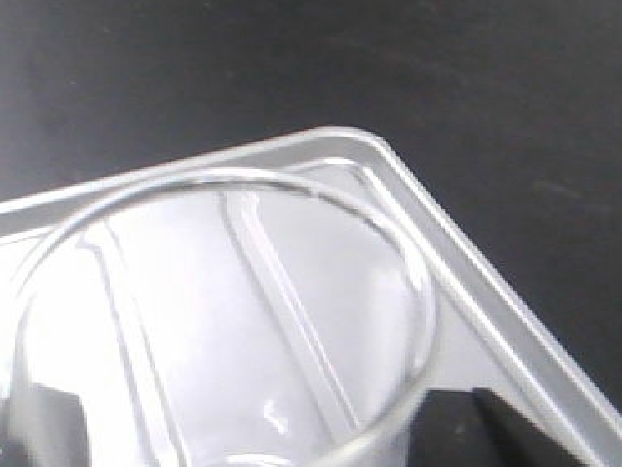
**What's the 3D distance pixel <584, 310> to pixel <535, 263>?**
2.1 cm

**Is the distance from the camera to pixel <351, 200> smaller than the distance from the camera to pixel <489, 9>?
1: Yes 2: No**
1

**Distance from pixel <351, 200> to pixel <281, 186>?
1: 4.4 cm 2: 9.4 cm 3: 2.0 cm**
1

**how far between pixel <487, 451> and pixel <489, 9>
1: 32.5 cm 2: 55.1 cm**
1

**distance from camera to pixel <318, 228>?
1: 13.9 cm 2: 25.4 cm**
2

